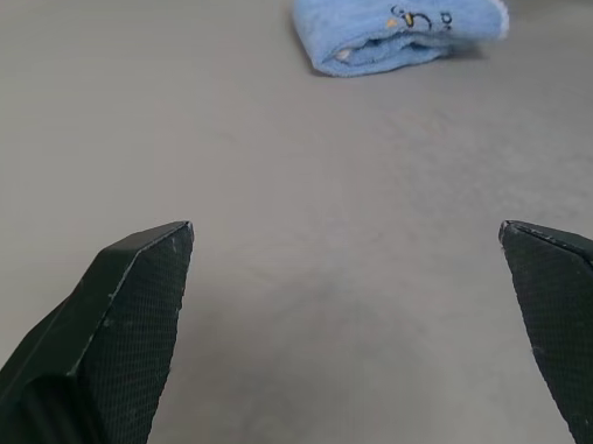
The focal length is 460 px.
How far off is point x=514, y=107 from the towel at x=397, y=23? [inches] 4.0 in
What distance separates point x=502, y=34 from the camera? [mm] 340 mm
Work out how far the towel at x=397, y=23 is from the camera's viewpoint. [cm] 31.6 cm
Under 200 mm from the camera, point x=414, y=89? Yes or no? no
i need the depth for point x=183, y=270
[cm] 10.2 cm
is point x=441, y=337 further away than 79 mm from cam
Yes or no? yes
